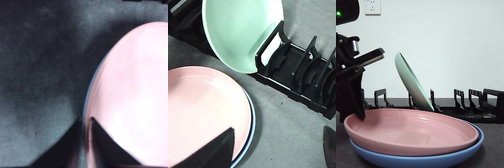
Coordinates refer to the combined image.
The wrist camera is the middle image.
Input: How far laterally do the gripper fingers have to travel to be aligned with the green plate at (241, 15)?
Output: Estimate: 7.1cm left.
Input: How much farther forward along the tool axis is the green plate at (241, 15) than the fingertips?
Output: Approx. 33.4cm.
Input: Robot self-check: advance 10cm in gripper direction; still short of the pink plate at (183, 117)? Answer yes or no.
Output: yes
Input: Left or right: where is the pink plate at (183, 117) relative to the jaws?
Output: That's left.
